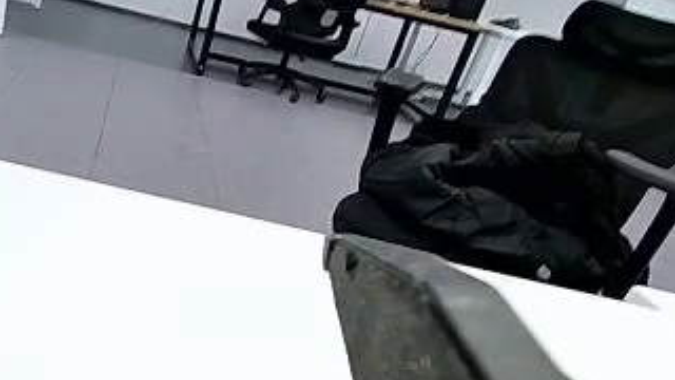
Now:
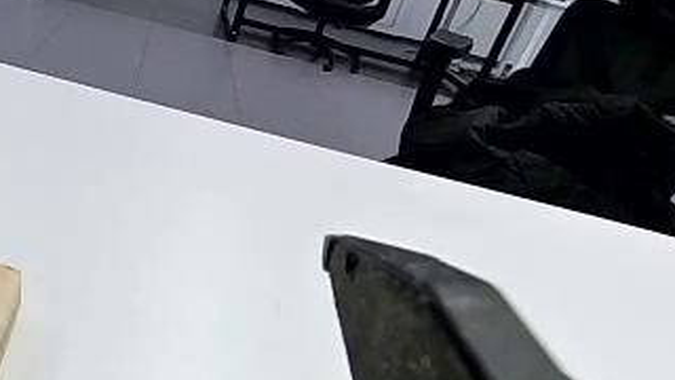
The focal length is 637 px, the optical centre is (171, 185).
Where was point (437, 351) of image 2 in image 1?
on the gripper
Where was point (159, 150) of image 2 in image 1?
[84, 235]
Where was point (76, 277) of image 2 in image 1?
out of view
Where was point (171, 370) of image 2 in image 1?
out of view
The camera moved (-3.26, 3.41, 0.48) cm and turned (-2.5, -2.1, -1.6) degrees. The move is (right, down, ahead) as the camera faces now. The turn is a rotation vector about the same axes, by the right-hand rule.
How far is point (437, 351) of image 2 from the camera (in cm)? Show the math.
Match in image 1: it moves with the camera, so can't triangulate
Estimated depth ≈ 6.9 cm
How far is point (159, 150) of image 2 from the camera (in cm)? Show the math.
Match in image 1: (84, 235)
Lens distortion: small
Corrected for the turn = (84, 235) rotated by (2.5, 2.1, 1.6) degrees = (107, 205)
Disparity in y = 205 − 150 = 55 px
Pixels from centre = 205 − 185 = 20 px
Depth = (focal length × move down − pixels from centre × move ahead) / disparity = (637 × 3.41 − 20 × 0.48) / 55 = (2172.17 − 9.6) / 55 = 2162.57 / 55 = 39.3 cm
